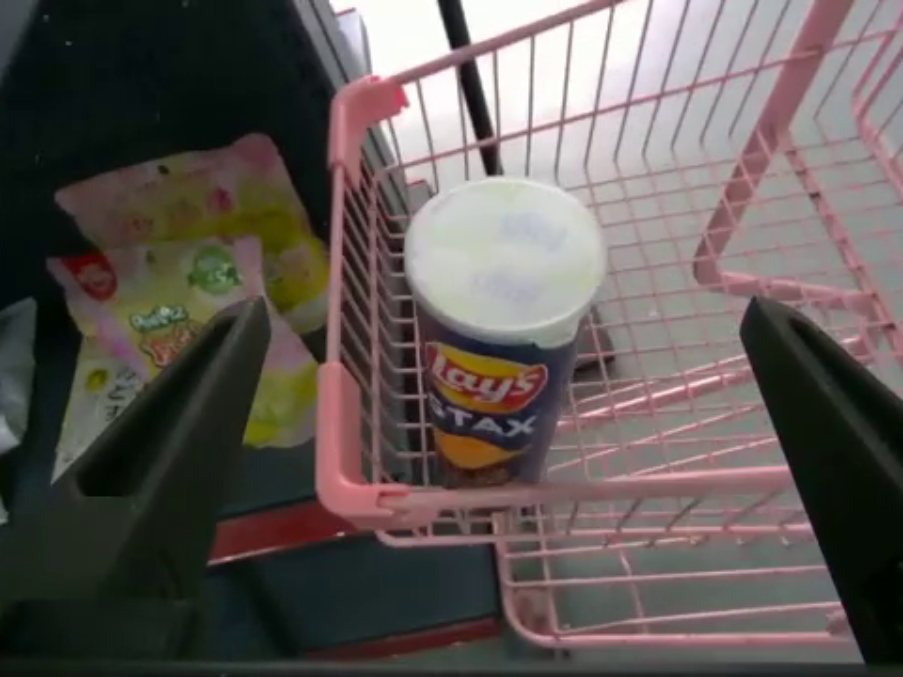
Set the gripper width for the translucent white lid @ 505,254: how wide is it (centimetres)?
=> 6.7 cm
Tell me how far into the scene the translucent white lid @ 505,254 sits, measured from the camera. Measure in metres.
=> 0.204 m
